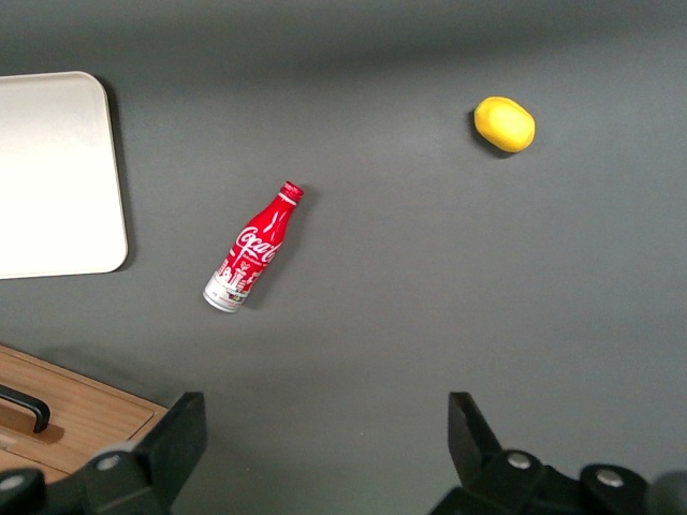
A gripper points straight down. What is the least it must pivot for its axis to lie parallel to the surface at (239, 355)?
around 90°

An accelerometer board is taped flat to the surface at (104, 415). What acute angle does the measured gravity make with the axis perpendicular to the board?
around 88°

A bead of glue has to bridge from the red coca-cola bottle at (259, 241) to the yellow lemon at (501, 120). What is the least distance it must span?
around 23.5 cm

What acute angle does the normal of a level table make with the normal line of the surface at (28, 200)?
around 0°

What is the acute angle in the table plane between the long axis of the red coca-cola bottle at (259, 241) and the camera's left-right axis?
around 54°

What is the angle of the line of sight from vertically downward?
around 8°

